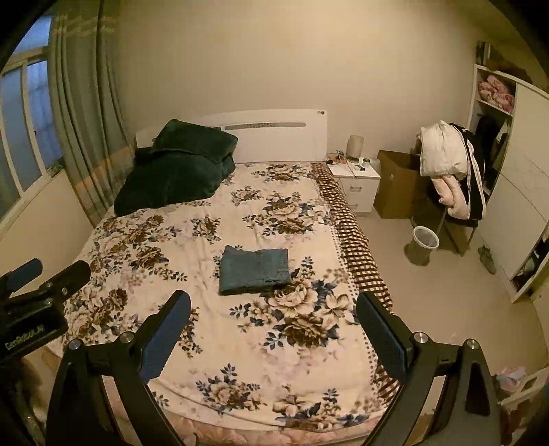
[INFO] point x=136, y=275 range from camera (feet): 2.9
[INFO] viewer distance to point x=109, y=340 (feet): 2.0
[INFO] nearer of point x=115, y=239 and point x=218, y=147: point x=115, y=239
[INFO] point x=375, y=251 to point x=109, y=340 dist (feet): 6.2
